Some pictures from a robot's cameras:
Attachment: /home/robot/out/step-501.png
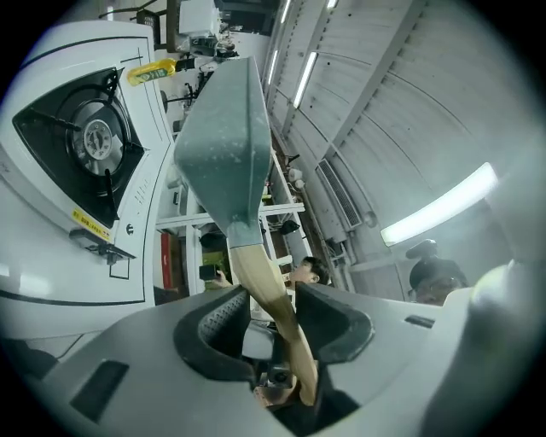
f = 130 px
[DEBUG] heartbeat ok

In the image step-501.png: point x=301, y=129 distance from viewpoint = 283cm
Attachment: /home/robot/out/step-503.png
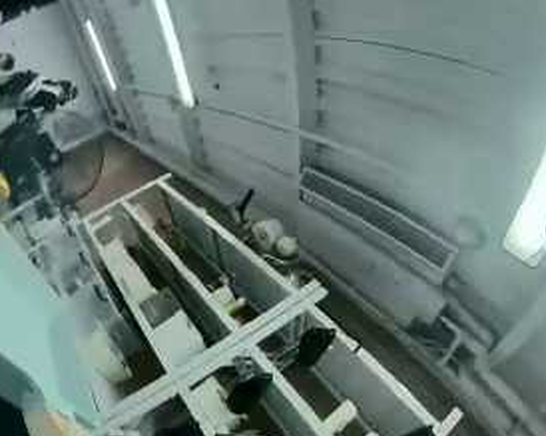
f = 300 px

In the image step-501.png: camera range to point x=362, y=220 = 172cm
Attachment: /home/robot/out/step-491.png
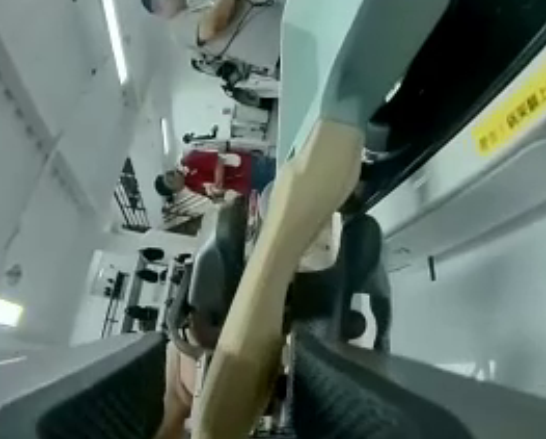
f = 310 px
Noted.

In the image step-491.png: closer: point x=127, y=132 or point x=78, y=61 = point x=78, y=61
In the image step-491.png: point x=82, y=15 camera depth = 258cm
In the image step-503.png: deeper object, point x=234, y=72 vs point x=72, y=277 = point x=234, y=72
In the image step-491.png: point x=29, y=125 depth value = 236cm
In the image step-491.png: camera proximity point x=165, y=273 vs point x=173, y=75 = point x=165, y=273
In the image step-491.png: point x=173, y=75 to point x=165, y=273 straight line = 272cm
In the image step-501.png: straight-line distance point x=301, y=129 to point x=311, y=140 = 54cm
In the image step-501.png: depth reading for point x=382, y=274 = 140cm
